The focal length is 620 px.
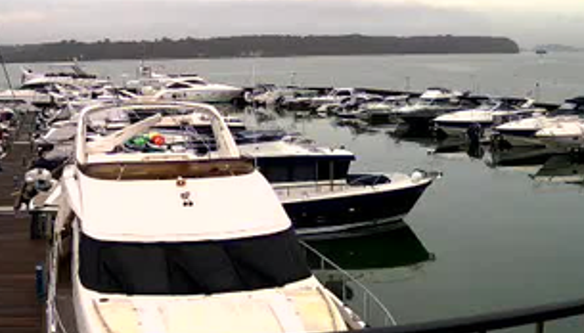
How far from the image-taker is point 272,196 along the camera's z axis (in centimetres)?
878

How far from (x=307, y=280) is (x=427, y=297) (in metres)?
8.25

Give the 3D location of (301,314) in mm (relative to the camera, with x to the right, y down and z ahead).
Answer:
(70, 1606, 7034)

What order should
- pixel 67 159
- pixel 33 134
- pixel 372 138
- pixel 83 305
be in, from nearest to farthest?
pixel 83 305 → pixel 67 159 → pixel 33 134 → pixel 372 138

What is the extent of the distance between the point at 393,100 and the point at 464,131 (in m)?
11.5

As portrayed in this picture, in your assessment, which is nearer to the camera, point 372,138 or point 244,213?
point 244,213

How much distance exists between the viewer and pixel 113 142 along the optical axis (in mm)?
15876

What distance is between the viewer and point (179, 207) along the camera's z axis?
8.11 metres

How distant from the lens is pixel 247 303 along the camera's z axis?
7.14m

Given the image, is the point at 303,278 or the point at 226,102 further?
the point at 226,102

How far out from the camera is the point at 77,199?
8.40 metres

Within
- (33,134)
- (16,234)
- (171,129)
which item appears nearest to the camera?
(16,234)

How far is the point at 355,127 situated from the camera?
46942 millimetres

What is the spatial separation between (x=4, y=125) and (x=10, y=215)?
2096 centimetres

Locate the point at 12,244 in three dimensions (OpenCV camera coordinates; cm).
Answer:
(-605, 172, 1280)

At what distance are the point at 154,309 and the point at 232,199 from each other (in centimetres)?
215

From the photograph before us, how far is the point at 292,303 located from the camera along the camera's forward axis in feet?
23.7

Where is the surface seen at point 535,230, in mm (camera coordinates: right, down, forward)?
(7323, 1935, 21419)

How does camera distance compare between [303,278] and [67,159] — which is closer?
[303,278]

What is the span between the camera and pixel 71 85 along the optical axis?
5371cm

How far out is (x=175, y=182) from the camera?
870 cm

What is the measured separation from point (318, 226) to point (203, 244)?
11.1 meters

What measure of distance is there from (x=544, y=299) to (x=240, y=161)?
9021 millimetres
